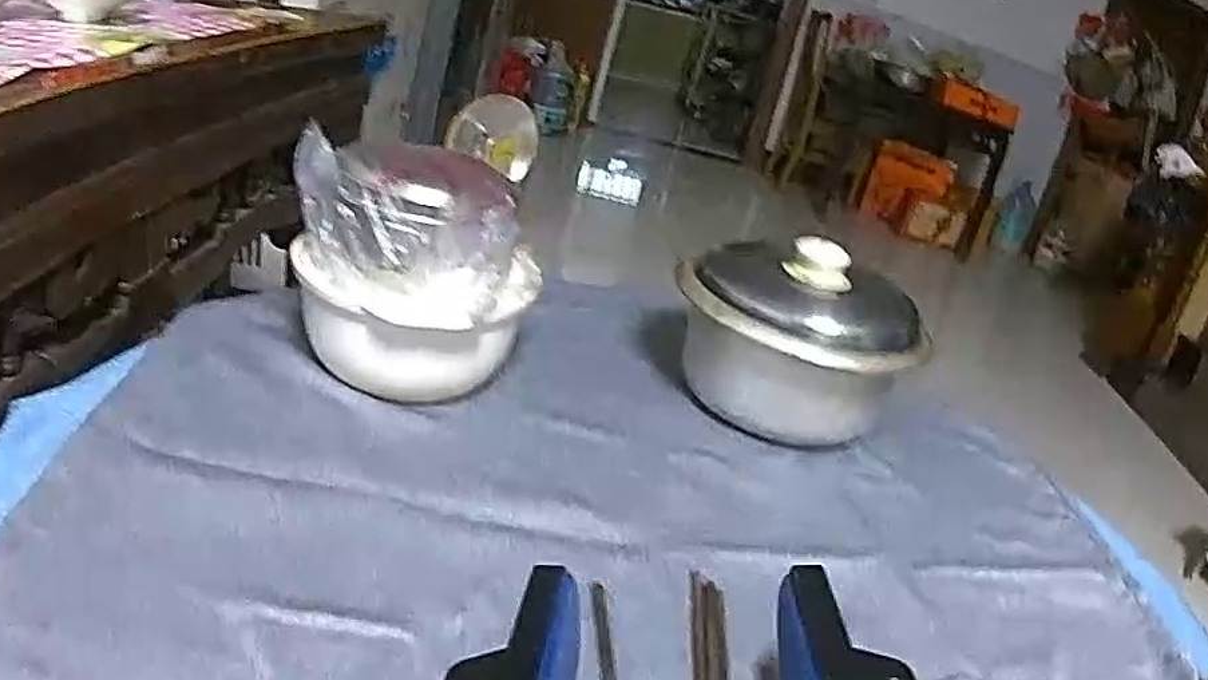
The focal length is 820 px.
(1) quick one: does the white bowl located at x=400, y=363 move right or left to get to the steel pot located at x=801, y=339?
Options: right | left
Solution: right
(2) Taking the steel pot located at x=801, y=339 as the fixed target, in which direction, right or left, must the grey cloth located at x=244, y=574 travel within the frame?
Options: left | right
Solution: right
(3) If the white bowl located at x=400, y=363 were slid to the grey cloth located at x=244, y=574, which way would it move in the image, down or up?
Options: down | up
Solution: down
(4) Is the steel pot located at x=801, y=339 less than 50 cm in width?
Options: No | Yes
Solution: Yes
